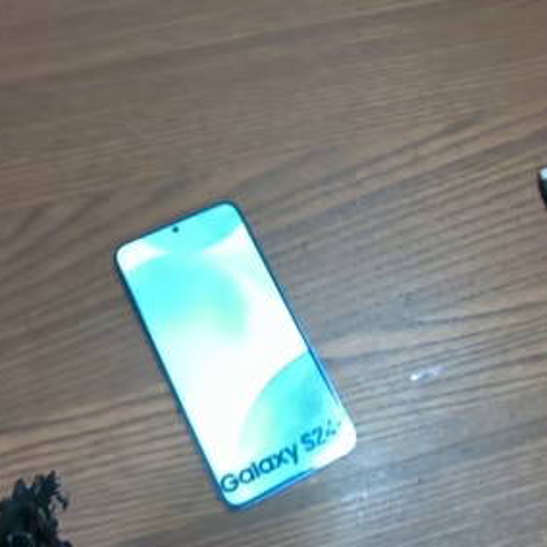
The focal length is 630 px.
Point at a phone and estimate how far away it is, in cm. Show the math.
Position in the image: (268, 422)
Opposite edges: (177, 220), (295, 479)
Size in the image = √((295 - 177)² + (479 - 220)²) = 285 px
True size ≈ 15.7 cm
Distance from the camera = focal length × true size / size in the image = 630 × 15.7 / 285 = 34.7 cm
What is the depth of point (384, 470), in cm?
33.0
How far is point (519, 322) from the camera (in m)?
0.36
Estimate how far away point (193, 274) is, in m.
0.34
